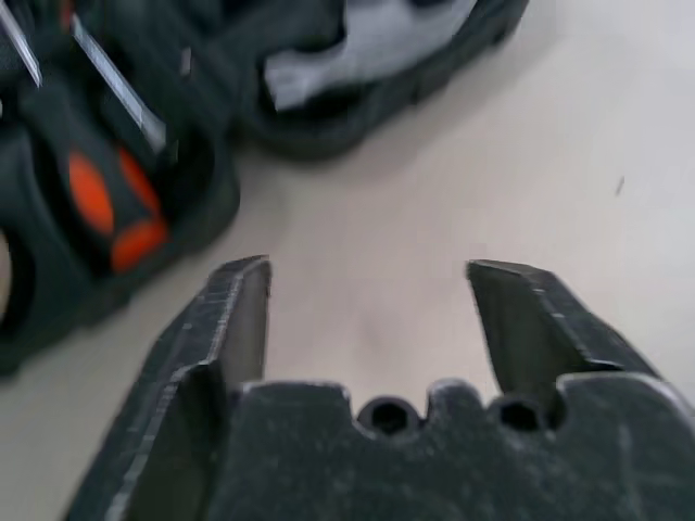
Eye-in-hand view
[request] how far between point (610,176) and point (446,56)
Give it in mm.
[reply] 79
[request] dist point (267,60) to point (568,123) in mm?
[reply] 123
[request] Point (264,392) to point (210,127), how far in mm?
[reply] 121
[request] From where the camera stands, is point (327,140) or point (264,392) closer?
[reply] point (264,392)
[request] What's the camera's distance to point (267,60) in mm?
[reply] 163
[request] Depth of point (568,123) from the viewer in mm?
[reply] 175
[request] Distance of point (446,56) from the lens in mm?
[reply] 167
